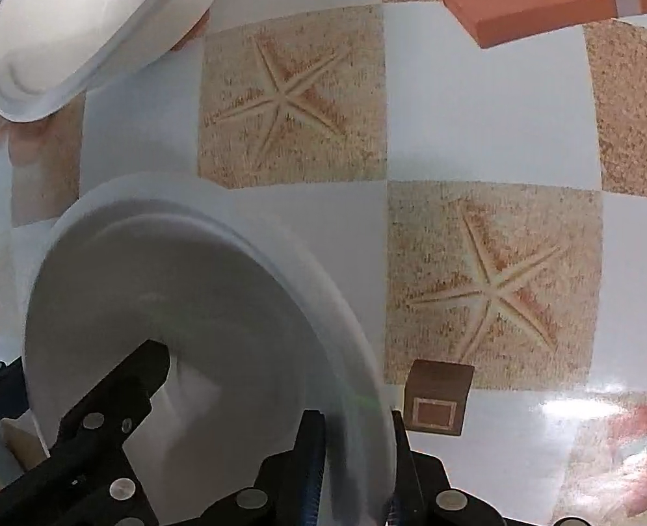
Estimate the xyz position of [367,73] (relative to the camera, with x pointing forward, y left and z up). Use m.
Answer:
(0.117, -0.013, 0.061)

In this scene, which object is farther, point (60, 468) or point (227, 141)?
point (227, 141)

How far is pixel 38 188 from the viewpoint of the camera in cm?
16.3

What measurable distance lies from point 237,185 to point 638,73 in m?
0.142

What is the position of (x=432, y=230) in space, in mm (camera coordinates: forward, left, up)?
(116, -32, 10)

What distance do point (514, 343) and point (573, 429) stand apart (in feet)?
0.128

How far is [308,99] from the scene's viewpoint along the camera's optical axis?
0.123 m

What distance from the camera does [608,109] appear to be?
9.6cm

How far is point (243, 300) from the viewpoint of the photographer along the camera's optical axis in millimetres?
133

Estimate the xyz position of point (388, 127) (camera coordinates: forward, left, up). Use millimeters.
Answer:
(117, -19, 42)

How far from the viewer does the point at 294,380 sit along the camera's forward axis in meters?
0.132

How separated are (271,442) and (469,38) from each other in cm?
15.5

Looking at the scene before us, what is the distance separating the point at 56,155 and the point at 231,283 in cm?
11.9

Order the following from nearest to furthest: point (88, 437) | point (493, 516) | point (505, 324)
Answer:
point (493, 516), point (88, 437), point (505, 324)

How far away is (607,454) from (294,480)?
0.360ft

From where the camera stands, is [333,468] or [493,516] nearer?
[493,516]

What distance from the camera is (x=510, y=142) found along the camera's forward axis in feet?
0.351

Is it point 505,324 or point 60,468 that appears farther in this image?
point 505,324

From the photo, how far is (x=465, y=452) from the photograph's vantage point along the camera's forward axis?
11.7cm

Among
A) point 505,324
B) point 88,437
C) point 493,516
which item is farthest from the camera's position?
point 505,324

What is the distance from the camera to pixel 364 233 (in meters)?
0.122

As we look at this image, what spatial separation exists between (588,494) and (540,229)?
99 millimetres

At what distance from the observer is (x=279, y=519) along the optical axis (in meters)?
0.067
